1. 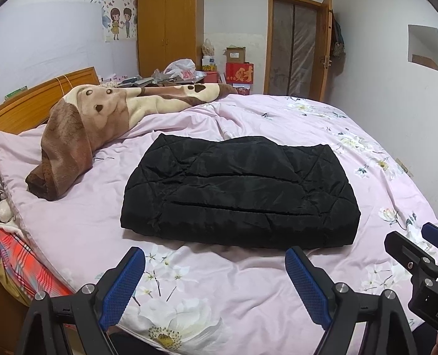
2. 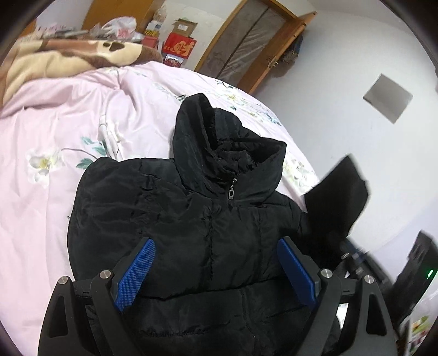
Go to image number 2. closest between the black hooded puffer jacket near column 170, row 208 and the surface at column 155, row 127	the black hooded puffer jacket near column 170, row 208
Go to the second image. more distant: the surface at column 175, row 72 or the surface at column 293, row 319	the surface at column 175, row 72
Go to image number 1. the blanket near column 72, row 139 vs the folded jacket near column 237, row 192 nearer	the folded jacket
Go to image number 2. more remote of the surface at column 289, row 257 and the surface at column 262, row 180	the surface at column 262, row 180
